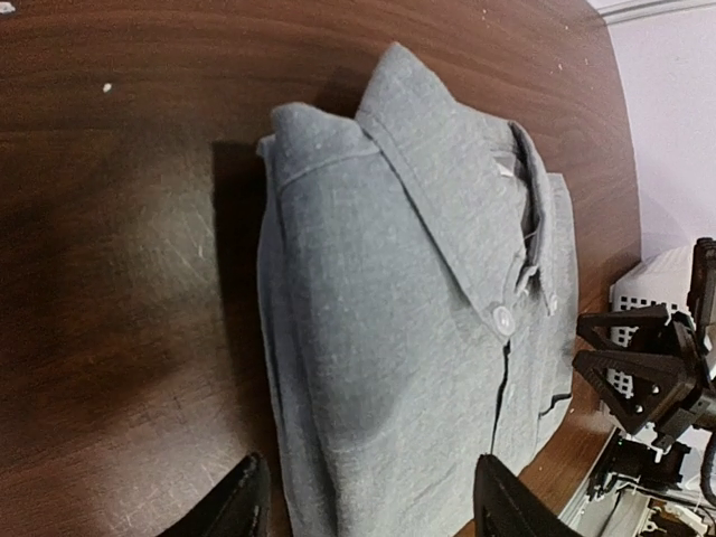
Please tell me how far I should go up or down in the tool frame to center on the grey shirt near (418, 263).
Shift 0.041 m up.

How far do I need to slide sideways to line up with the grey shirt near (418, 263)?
For the grey shirt: 0.015 m to the right.

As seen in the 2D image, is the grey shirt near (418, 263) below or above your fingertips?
The grey shirt near (418, 263) appears above the fingertips in the 2D image.

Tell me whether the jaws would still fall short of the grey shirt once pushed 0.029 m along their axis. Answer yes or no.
Yes.

